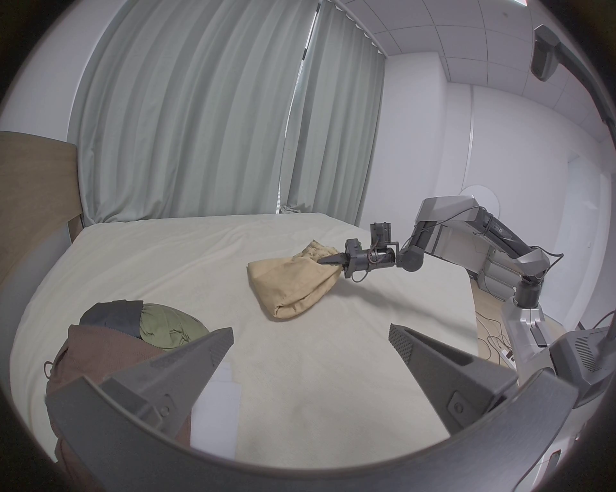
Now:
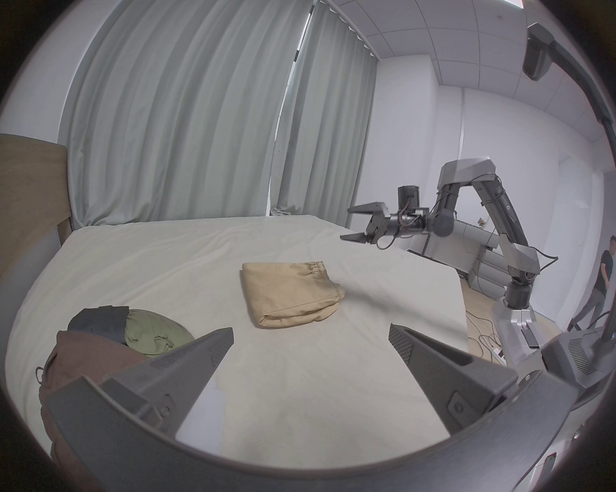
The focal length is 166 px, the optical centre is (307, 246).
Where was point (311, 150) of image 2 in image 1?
[321, 148]
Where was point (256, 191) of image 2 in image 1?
[266, 189]
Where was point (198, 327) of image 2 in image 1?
[214, 321]
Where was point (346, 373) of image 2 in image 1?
[359, 368]
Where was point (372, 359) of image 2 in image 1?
[385, 355]
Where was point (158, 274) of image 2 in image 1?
[171, 269]
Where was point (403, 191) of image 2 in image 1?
moved
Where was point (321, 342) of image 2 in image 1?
[335, 337]
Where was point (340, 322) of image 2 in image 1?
[353, 318]
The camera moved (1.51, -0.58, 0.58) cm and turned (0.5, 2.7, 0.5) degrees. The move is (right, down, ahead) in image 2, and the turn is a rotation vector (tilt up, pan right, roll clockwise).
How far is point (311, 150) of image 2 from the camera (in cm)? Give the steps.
Same point in image 1: (321, 148)
Lens distortion: too large to triangulate
Depth by eye ≈ 146.3 cm
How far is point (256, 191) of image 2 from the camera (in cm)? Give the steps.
Same point in image 1: (266, 189)
Lens distortion: small
Without the rotation = (266, 189) rotated by (-0.5, -2.7, -0.5) degrees = (257, 190)
Parallax in x = 257 - 256 = 1 px, too small to triangulate
Depth by eye ≈ 128.3 cm
